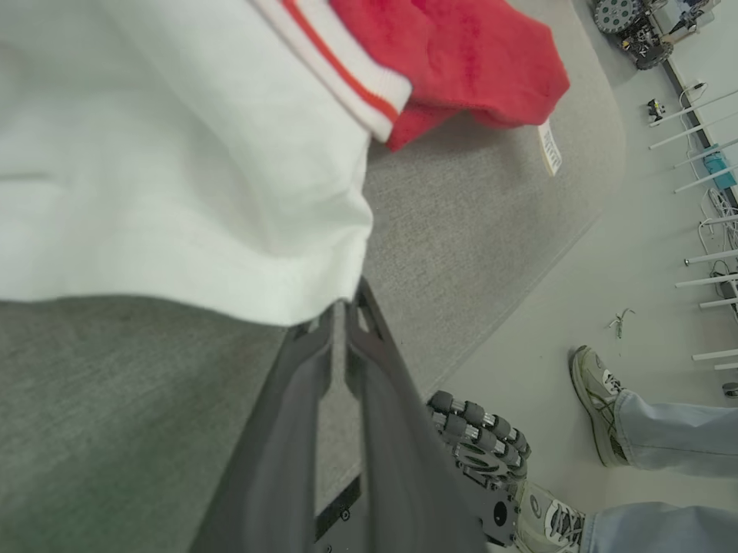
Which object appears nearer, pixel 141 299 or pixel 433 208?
pixel 141 299

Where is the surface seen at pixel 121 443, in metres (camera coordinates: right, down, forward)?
(-0.058, 0.039, 0.082)

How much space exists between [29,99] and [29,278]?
3.8cm

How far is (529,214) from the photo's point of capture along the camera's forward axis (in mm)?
241

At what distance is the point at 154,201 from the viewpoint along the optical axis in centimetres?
8.0

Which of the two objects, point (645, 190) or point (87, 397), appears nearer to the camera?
point (87, 397)

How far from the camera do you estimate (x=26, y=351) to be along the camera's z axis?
71 millimetres

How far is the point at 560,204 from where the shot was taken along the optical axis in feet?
0.913

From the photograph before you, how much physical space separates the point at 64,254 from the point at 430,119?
12.4 cm

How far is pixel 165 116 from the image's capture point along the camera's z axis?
0.080 metres

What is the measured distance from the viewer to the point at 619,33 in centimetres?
200.7

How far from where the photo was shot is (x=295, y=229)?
0.313 feet

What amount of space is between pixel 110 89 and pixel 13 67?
0.060ft

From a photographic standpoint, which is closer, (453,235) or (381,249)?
(381,249)

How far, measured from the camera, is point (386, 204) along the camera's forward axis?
15.2cm

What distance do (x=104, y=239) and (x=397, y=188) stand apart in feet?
0.362

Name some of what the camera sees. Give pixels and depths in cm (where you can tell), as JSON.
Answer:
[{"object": "white cloth", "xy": [104, 153], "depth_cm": 7.6}, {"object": "floor", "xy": [604, 308]}, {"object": "roller wheel", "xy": [477, 452]}]

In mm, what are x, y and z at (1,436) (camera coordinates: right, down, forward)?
(-74, 33, 67)
